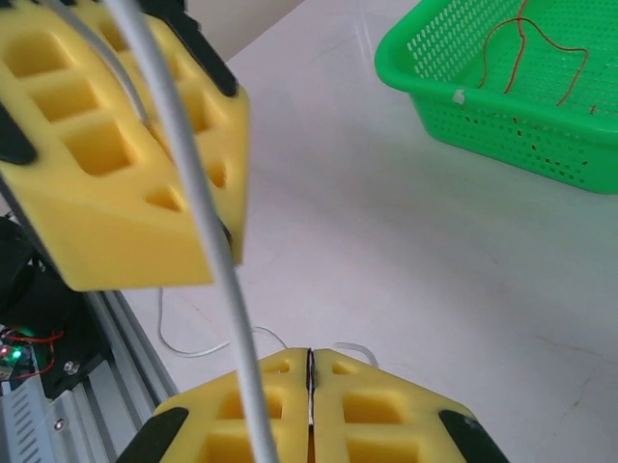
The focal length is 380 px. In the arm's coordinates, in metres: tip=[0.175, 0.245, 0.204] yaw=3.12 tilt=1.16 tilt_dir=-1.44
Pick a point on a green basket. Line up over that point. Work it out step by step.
Green basket: pixel (430, 55)
Spot straight below the gripper: below the image
Offset right in the image ≈ 0.083 m
Offset up in the image ≈ 0.343 m
Image right, in the arm's axes = (cos(yaw), sin(yaw)) = (cos(3.12), sin(3.12)) = (-1.000, 0.022)
Image up, in the arm's axes = (-sin(yaw), cos(yaw)) = (-0.022, -1.000)
Move = offset right × image right + offset up × image up = 0.083 × (-1.000, 0.022) + 0.343 × (-0.022, -1.000) = (-0.091, -0.341) m
New position = tip + move = (0.175, 0.245) + (-0.091, -0.341) = (0.084, -0.096) m
Length of the move = √((-0.091)² + (-0.341)²) = 0.353 m
Already lined up (within 0.02 m)? 0.353 ≥ 0.02, so no
